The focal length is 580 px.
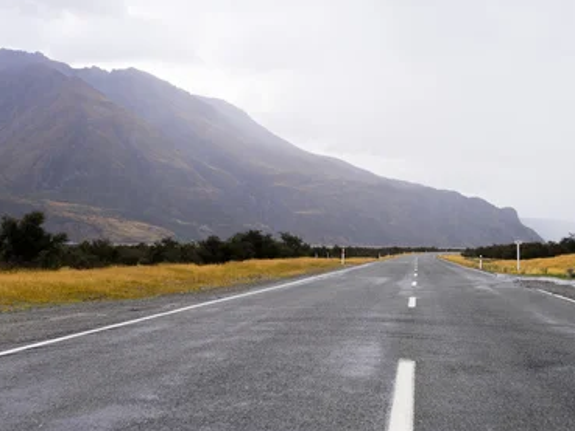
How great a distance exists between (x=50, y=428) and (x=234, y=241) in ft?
161

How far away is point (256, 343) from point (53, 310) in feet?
25.8

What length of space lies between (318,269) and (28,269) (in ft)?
63.1

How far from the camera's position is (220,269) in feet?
109

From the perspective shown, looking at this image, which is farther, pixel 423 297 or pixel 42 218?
pixel 42 218

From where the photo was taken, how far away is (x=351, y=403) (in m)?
4.54

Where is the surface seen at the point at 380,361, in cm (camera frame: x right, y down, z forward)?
(100, 156, 622)

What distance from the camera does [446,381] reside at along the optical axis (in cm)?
531

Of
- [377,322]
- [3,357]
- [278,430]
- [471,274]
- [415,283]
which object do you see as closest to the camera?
[278,430]

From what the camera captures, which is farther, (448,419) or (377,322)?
(377,322)

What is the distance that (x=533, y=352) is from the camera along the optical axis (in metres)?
6.93

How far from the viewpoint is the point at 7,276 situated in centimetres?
2121

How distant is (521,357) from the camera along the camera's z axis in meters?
6.63

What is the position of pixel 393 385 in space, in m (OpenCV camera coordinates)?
(0.93, 1.48, 5.11)

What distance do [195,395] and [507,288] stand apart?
56.1 ft

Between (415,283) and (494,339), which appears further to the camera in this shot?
(415,283)

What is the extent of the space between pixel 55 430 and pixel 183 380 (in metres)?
1.51

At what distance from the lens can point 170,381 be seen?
17.6ft

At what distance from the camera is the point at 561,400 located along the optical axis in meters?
4.69

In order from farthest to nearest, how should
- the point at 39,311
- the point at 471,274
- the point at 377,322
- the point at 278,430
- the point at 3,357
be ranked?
the point at 471,274, the point at 39,311, the point at 377,322, the point at 3,357, the point at 278,430

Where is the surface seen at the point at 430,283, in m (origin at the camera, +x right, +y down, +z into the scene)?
(5.39, 2.57, 21.69)

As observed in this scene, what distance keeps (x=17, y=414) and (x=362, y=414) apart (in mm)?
2476

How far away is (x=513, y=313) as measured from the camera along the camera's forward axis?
1158 cm
